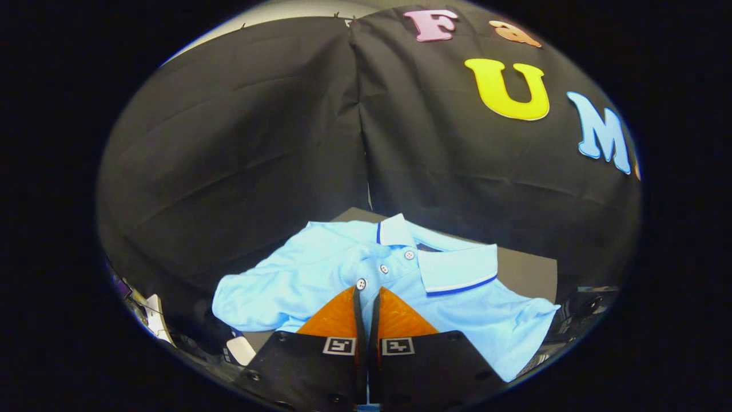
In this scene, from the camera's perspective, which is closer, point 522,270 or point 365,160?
point 522,270

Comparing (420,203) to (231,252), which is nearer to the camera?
(231,252)

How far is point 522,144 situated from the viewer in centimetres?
45.2

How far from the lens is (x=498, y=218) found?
640 millimetres

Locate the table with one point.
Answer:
[529, 272]

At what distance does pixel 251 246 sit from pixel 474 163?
89.7 centimetres

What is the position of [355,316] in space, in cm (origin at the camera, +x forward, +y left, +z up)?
(9.2, 0.9, -6.7)

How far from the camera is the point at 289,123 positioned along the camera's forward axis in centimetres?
52.6

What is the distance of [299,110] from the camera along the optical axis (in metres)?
0.528

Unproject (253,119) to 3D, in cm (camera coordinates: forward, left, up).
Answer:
(44.4, 38.7, 35.1)

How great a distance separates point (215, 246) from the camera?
474 mm

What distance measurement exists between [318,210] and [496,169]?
0.701m

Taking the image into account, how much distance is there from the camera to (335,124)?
24.39 inches

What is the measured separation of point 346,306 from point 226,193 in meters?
0.600

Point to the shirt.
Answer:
(321, 268)

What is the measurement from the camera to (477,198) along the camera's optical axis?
2.171ft

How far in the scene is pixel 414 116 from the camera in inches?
23.87

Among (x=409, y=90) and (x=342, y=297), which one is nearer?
(x=342, y=297)

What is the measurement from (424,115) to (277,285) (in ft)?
2.391
